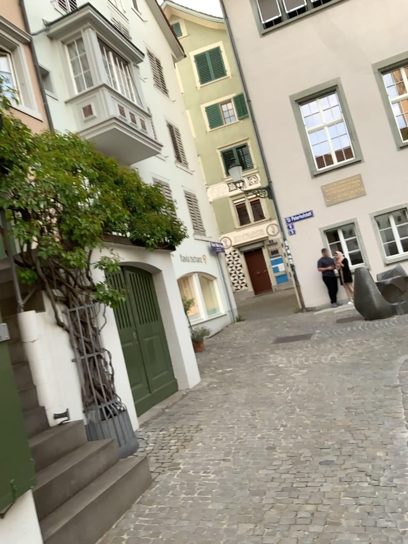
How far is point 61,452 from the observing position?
335cm

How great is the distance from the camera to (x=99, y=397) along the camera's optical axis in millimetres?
4434

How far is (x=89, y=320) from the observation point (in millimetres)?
4582

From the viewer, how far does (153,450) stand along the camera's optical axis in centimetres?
431

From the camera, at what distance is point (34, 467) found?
3006mm

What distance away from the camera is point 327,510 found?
2.82 metres

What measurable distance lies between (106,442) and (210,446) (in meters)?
1.01

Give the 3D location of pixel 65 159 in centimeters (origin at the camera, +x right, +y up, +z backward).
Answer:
(-135, 108, -444)

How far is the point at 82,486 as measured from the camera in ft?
10.4

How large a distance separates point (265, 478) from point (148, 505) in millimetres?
874

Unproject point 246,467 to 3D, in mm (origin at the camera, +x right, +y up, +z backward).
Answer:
(332, -1569, -3635)

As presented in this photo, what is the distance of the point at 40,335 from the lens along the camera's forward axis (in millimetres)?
4023

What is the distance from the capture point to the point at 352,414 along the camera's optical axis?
445 cm

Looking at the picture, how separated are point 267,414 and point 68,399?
81.6 inches

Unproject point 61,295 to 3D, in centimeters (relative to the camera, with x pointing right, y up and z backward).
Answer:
(-136, -24, -433)
